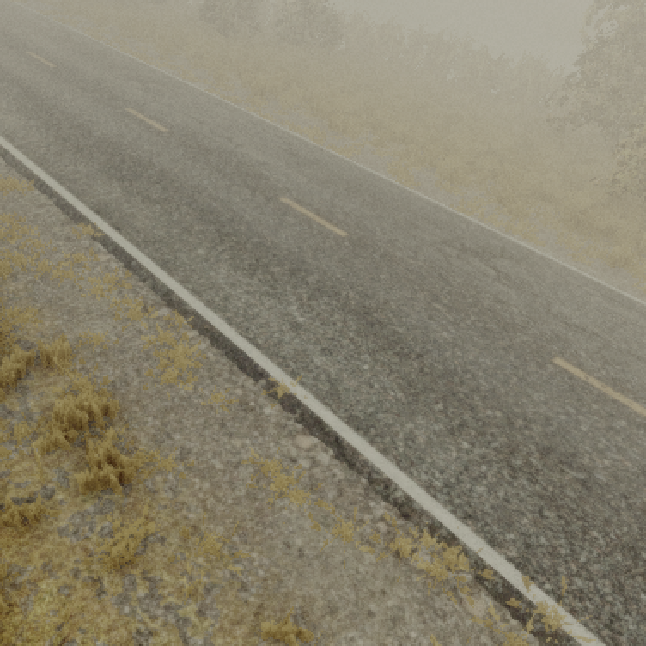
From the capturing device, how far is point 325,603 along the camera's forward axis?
4715 millimetres

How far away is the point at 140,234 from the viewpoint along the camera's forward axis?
29.6 ft

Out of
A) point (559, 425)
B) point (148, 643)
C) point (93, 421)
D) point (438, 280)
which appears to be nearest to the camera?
point (148, 643)

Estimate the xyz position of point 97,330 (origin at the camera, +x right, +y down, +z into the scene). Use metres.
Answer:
(-3.04, 0.11, 7.02)

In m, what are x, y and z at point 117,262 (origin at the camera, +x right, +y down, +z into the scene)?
(-3.28, -0.95, 8.45)

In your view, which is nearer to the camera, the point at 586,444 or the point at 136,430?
the point at 136,430

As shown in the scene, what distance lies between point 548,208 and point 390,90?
32.2 feet

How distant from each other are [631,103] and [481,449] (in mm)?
16197

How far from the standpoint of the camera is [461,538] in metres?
5.50

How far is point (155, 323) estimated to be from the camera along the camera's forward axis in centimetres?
743

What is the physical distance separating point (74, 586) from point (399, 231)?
8634 millimetres

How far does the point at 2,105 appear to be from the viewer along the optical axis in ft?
41.5

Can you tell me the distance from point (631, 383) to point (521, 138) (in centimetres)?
1285

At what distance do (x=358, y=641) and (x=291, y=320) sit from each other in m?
4.36

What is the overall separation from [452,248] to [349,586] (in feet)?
24.4

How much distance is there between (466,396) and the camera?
726 cm

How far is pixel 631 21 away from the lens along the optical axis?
1766 cm

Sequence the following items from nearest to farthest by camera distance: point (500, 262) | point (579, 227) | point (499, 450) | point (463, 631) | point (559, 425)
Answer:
1. point (463, 631)
2. point (499, 450)
3. point (559, 425)
4. point (500, 262)
5. point (579, 227)

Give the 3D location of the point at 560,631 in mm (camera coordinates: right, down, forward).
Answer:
(2048, 2716, 4953)

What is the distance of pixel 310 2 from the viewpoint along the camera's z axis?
25113 millimetres

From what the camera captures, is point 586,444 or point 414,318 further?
point 414,318

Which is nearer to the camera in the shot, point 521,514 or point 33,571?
point 33,571

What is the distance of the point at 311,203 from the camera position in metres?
11.3
